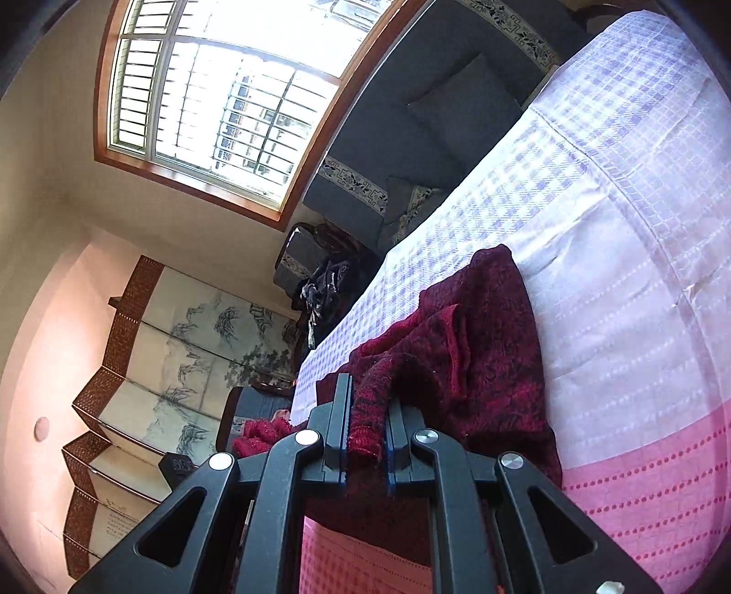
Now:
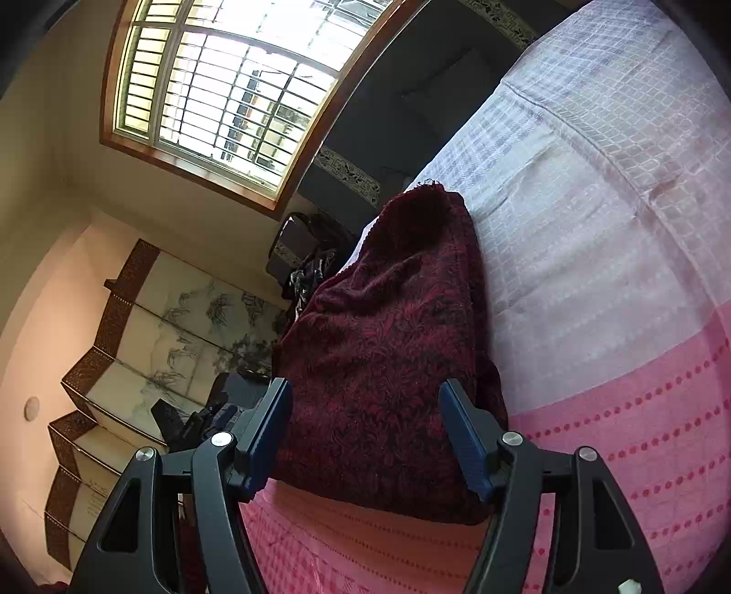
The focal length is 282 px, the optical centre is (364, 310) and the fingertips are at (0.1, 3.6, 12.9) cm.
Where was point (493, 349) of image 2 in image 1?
[549, 412]
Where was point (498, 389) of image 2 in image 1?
[554, 447]
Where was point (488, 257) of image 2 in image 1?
[541, 319]
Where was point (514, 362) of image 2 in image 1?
[567, 425]
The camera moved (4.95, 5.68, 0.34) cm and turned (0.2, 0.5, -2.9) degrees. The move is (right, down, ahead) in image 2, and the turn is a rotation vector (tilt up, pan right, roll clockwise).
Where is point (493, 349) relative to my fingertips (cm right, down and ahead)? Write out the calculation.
Same point in image 1: (549, 412)
Lens distortion: too large to triangulate
Depth ~ 16.1 cm
Right of the camera ~ 8.0 cm
Down from the camera ~ 2.5 cm
From the fingertips = (right, down, depth) - fingertips = (8.0, 2.5, 16.1) - (0.1, 3.6, 12.9) = (7.9, -1.1, 3.2) cm
Between the fingers? no
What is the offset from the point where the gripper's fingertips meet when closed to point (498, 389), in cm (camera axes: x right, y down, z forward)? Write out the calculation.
Same point in image 1: (554, 447)
Lens distortion: too large to triangulate
Depth ~ 13.6 cm
Right of the camera ~ 7.3 cm
Down from the camera ~ 4.3 cm
From the fingertips = (right, down, depth) - fingertips = (7.3, 4.3, 13.6) - (0.1, 3.6, 12.9) = (7.2, 0.7, 0.7) cm
Between the fingers? no
